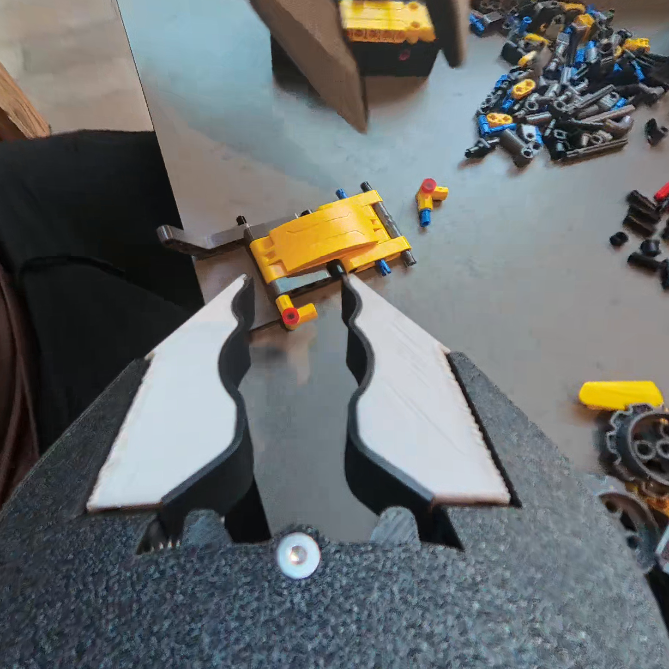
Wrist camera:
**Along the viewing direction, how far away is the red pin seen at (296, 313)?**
17.0 cm

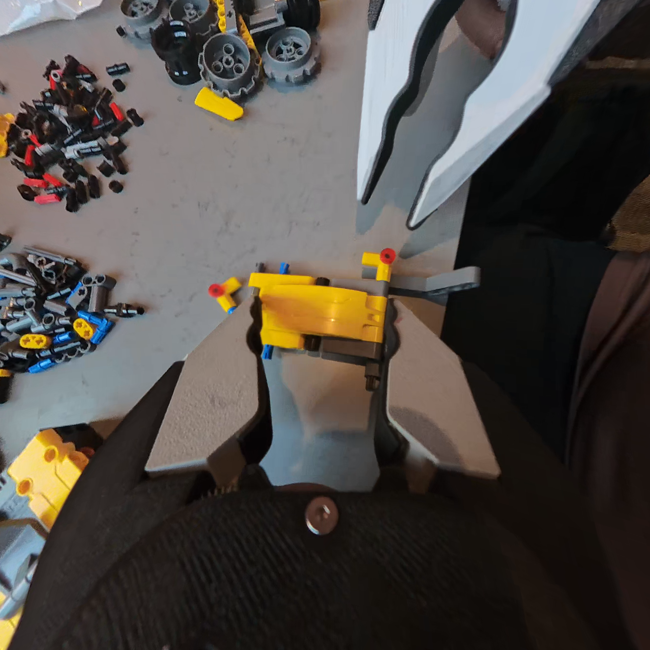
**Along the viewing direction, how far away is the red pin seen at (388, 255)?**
14.1 cm

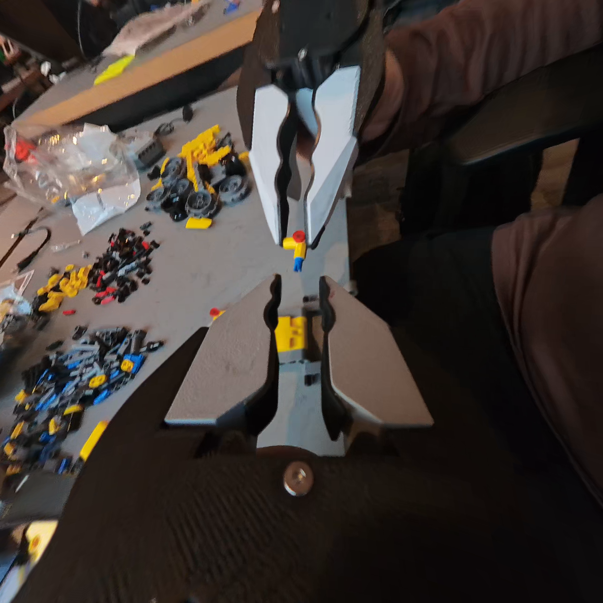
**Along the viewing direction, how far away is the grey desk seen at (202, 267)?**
26.9 cm

